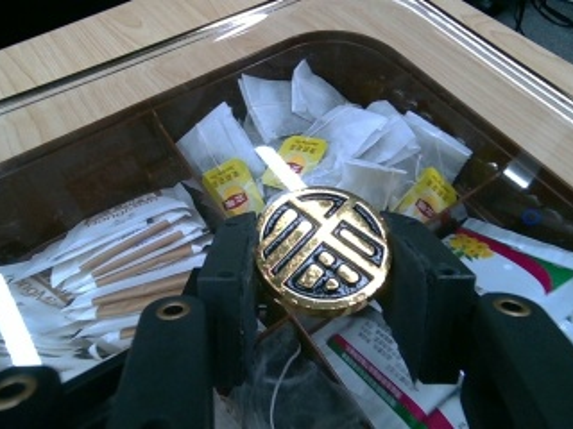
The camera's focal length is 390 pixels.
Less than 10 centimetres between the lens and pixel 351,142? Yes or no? no
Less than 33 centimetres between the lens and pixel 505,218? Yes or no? yes
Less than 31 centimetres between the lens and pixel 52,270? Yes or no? yes
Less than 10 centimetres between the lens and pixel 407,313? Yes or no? yes
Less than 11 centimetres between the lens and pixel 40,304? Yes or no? no
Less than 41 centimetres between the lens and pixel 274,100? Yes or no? yes
